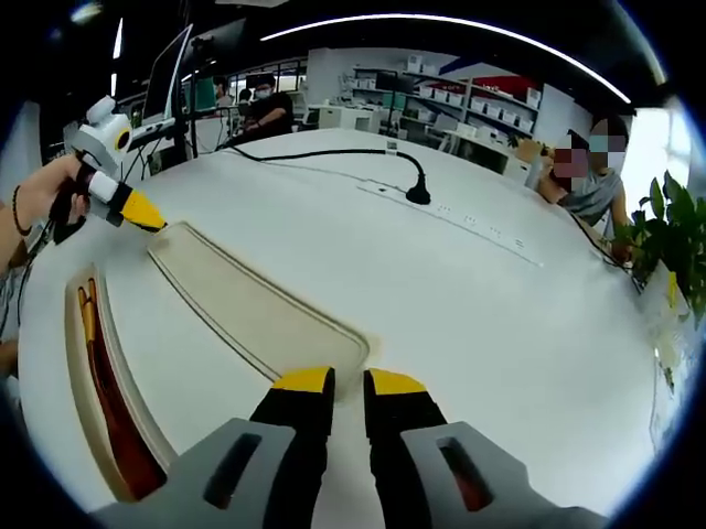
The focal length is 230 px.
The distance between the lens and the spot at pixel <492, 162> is 2294 mm.
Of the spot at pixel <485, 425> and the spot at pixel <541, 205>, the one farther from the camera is the spot at pixel <541, 205>.
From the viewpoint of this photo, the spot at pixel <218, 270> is 174 mm away.
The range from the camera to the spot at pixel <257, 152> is 470 mm.
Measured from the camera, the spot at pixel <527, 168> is 1747 mm away.
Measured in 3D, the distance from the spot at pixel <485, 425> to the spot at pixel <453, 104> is 4943 mm.
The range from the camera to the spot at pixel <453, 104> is 3362 mm.
